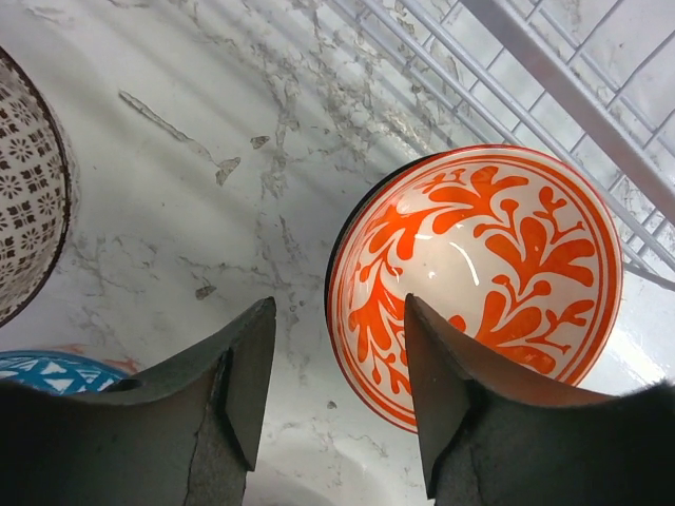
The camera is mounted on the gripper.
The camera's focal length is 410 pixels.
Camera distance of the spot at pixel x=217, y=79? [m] 0.192 metres
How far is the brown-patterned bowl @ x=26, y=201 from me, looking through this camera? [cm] 17.6 centimetres
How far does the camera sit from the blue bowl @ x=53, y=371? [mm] 185 millimetres
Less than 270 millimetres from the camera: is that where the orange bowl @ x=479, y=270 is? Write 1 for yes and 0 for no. 1
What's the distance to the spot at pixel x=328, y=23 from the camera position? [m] 0.196 metres
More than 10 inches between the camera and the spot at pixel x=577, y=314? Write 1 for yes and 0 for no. 0
